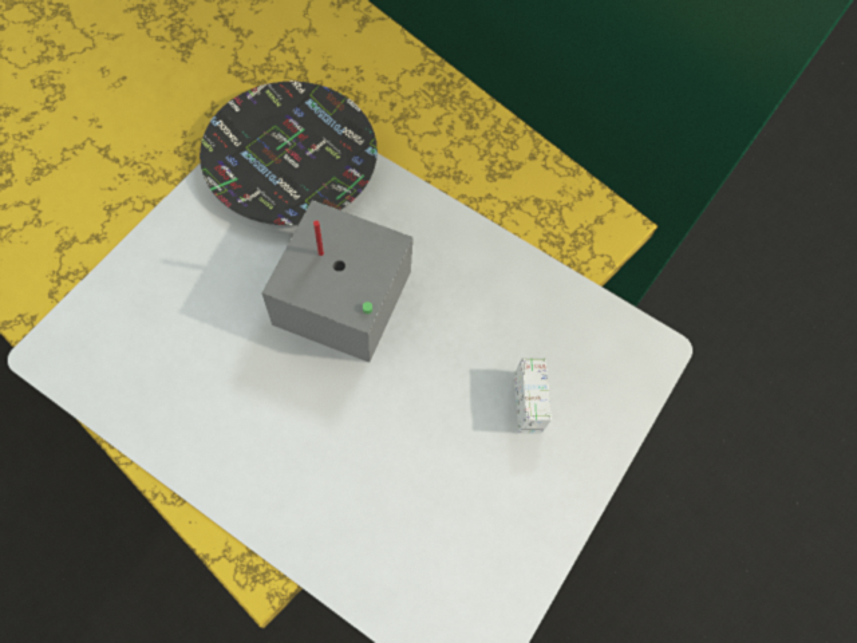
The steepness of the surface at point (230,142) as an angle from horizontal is 21 deg.
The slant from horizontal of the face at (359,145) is 23 deg.
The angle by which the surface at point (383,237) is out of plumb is 90 deg.
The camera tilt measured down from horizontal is 65 deg.
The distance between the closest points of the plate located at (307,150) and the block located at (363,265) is 11 mm.
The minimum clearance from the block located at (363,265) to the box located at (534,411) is 148 mm.
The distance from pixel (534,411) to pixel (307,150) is 420 mm.
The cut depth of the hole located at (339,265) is 22 mm.
